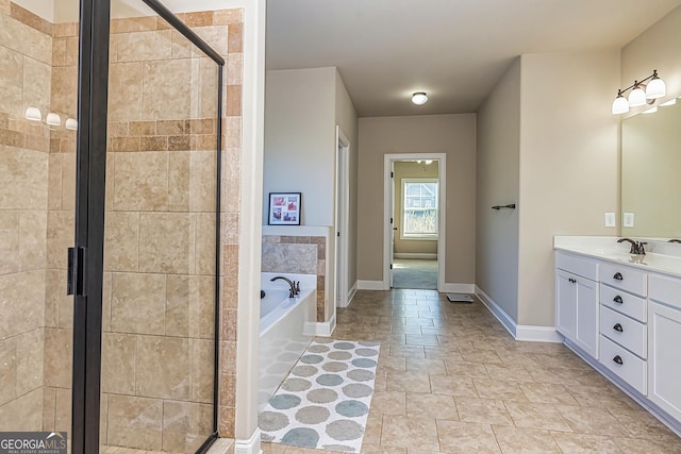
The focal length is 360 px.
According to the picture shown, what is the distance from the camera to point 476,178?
537 centimetres

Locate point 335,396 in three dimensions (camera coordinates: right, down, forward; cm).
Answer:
(-3, 105, 225)

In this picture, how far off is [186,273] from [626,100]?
3.54 metres

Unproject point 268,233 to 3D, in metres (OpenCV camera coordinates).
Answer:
(-0.70, 0.06, 3.50)

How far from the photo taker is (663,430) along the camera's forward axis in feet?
6.31

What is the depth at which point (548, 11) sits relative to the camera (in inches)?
104

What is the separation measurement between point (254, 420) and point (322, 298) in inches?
69.4

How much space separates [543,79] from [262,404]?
3520mm

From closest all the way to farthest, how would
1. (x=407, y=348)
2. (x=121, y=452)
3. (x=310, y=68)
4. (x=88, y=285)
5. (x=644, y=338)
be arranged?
(x=88, y=285)
(x=121, y=452)
(x=644, y=338)
(x=407, y=348)
(x=310, y=68)

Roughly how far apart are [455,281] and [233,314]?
445cm

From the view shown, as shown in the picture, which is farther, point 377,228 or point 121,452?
point 377,228

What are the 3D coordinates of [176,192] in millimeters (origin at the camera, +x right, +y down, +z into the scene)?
(-729, -151, 1604)

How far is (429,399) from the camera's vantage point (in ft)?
7.26

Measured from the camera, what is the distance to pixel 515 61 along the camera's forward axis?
3506 millimetres

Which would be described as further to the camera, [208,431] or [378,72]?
[378,72]

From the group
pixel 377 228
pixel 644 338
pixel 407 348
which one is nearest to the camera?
pixel 644 338

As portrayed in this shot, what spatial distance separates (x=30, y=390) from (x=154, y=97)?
1253 mm

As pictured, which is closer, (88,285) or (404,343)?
(88,285)

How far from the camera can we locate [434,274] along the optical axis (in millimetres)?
7145

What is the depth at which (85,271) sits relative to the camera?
111 cm

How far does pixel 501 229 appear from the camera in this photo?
12.9 ft

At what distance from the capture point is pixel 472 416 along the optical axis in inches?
79.9

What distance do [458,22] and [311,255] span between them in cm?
230
